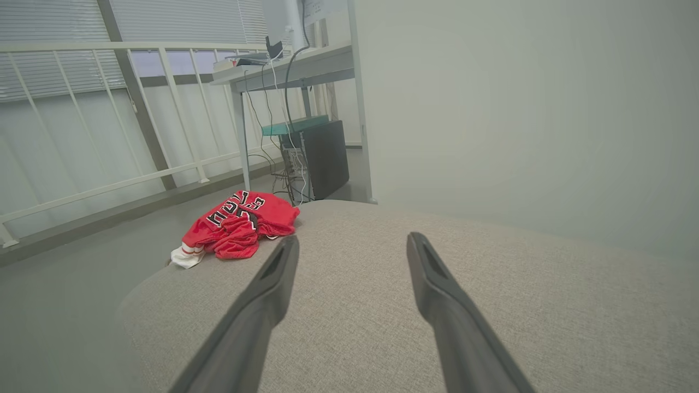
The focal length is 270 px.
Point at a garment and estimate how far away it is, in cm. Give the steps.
Pixel: (253, 216)
Opposite edges: (173, 262), (285, 201)
Size in pixels = √((285 − 173)² + (262 − 201)²) = 128 px
Actual size ≈ 22.5 cm
Depth = focal length × actual size ÷ size in pixels = 270 × 22.5 ÷ 128 = 47.5 cm
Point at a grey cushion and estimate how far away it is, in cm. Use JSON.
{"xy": [588, 304], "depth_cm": 25.9}
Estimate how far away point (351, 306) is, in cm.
30.3
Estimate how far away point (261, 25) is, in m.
2.389
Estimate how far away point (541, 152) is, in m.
0.608
